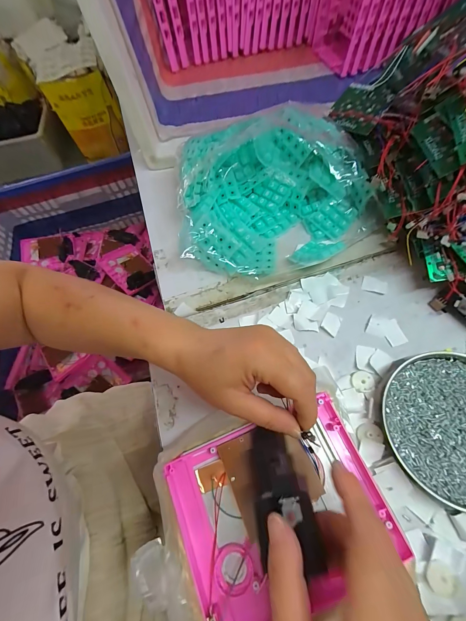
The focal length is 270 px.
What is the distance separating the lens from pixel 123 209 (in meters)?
1.055

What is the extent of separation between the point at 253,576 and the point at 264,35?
834mm

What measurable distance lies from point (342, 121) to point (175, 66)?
17.70 inches

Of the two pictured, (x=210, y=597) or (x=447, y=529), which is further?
(x=447, y=529)

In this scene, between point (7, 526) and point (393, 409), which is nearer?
point (7, 526)

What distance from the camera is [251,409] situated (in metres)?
0.209

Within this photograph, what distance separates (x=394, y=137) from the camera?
31.4 cm

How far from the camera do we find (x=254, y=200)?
0.379 meters

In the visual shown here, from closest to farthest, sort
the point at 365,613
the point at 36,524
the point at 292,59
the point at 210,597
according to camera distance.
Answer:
1. the point at 365,613
2. the point at 36,524
3. the point at 210,597
4. the point at 292,59

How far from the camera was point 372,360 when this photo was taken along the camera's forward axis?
30.4 centimetres

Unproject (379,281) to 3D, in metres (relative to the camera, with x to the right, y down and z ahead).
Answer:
(0.186, -0.037, 0.345)

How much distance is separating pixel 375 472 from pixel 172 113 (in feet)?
2.113

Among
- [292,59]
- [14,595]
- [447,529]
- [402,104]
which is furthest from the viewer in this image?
[292,59]

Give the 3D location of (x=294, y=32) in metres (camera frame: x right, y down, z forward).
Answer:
(0.124, -0.561, 0.545)

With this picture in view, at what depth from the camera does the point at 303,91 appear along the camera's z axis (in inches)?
20.30

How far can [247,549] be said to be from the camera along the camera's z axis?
22.4 centimetres

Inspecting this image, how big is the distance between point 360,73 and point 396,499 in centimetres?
66.7

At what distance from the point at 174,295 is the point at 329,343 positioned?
0.203m

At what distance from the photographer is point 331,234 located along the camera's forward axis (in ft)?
1.181

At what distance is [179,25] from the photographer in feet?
1.667

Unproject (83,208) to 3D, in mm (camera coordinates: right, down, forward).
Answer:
(-560, -382, 1015)

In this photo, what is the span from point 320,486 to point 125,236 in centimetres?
93.9

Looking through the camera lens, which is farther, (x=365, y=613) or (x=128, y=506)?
(x=128, y=506)
